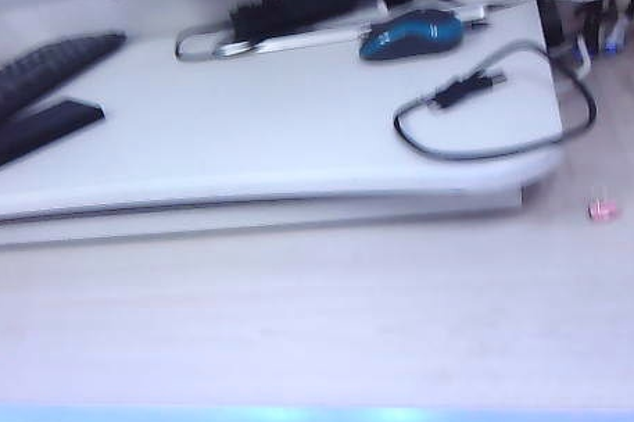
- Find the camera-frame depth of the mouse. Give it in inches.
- 21.8 inches
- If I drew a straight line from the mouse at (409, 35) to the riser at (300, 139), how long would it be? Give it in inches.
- 6.2 inches
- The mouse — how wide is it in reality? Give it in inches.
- 1.5 inches
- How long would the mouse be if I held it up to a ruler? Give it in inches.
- 3.6 inches
